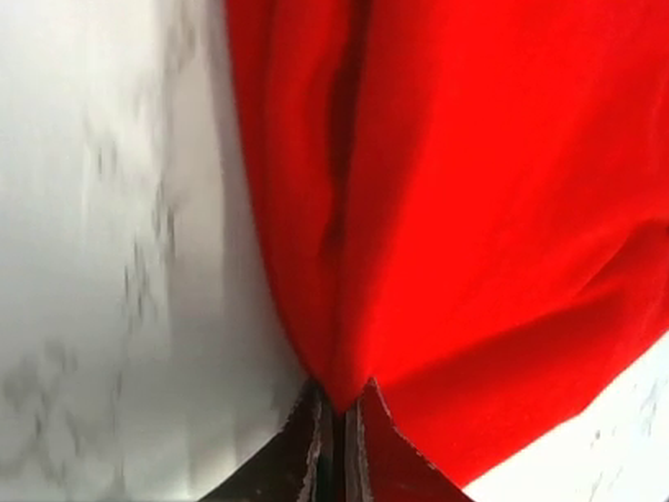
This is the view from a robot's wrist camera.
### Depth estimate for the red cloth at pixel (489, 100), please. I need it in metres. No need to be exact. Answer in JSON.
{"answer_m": 0.15}

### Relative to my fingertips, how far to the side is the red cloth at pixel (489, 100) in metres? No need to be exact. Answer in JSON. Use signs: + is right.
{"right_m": 0.04}

